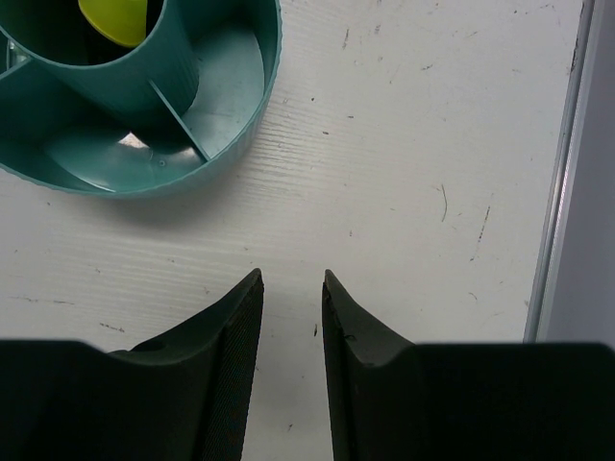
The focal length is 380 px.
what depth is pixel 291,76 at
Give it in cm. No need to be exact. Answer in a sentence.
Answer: From the lens, pixel 291,76 is about 26 cm away.
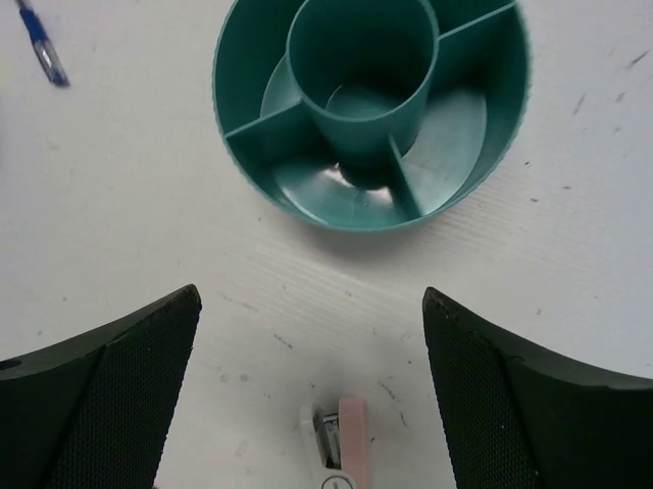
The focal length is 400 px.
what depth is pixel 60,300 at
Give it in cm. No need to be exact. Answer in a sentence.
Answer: From the lens, pixel 60,300 is about 31 cm away.
